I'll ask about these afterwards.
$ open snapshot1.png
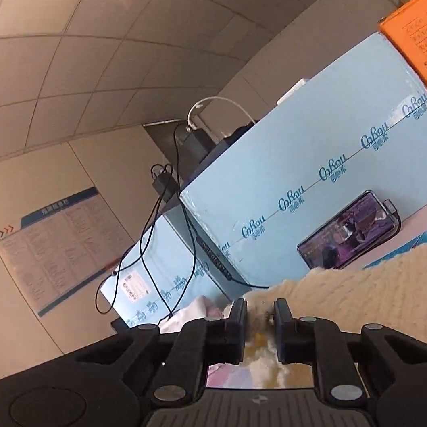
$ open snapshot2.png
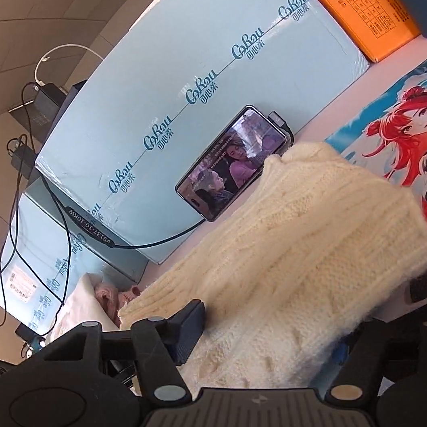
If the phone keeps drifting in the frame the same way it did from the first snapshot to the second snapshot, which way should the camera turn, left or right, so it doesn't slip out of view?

left

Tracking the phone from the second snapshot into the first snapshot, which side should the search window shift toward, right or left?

right

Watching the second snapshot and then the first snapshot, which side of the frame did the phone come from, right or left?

left

